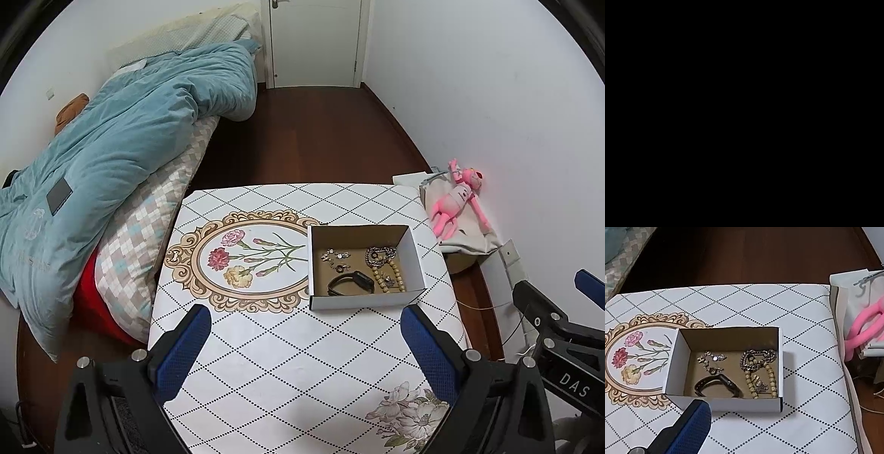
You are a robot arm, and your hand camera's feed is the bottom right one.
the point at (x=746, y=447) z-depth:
35 centimetres.
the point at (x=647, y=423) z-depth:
39 centimetres.
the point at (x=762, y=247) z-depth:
134 centimetres.
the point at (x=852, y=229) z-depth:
139 centimetres.
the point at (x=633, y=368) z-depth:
45 centimetres.
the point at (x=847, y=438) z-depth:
33 centimetres.
